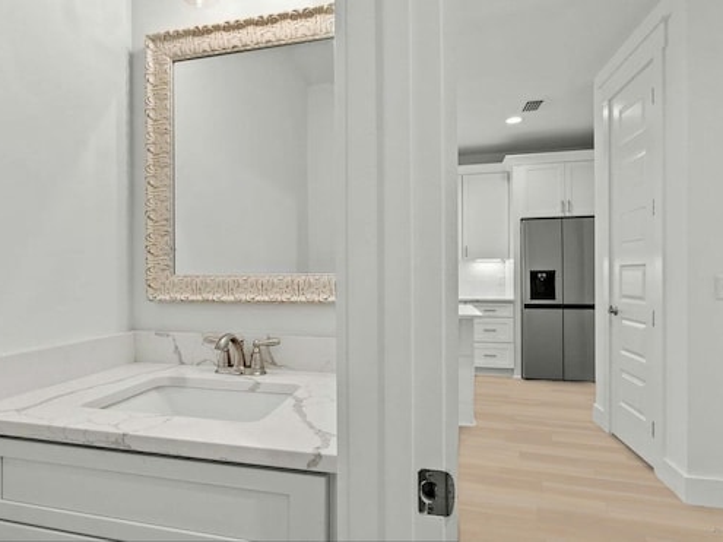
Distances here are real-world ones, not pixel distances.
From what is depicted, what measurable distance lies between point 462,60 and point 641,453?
8.69 ft

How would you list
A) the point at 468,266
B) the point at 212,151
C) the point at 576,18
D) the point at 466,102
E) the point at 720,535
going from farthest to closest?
1. the point at 468,266
2. the point at 466,102
3. the point at 576,18
4. the point at 720,535
5. the point at 212,151

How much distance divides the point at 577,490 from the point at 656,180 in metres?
1.65

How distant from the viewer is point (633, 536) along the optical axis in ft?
6.80

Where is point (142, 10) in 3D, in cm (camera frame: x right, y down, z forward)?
(-81, -96, 174)

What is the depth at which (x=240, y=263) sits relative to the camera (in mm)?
1657

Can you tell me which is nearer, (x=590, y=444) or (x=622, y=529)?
(x=622, y=529)

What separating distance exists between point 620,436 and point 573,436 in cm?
27

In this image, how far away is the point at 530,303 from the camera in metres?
5.09

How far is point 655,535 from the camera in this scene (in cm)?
209

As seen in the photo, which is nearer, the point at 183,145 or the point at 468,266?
the point at 183,145

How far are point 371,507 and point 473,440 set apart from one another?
2795 millimetres

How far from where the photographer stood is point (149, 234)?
1698 millimetres

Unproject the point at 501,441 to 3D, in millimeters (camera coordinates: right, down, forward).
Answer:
(888, 1092, 3158)

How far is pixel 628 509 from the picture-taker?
2313 mm

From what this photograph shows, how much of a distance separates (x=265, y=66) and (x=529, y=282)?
408 centimetres

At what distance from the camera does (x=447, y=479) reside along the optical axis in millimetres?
568

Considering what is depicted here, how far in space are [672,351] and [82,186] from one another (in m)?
2.75

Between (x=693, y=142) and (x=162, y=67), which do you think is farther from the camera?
(x=693, y=142)

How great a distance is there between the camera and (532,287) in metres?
5.08

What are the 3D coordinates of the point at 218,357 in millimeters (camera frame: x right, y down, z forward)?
(-487, 292, 1612)

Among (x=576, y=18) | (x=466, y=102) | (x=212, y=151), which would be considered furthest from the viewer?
(x=466, y=102)

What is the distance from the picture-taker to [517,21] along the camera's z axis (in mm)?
2815
